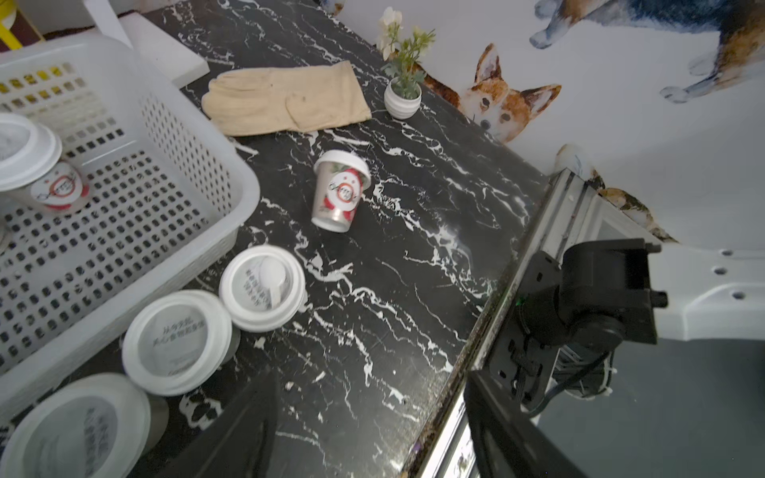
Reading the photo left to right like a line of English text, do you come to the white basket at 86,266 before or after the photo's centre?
Before
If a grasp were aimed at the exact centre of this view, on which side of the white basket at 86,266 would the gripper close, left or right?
Right
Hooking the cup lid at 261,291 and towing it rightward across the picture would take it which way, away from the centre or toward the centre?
Toward the centre
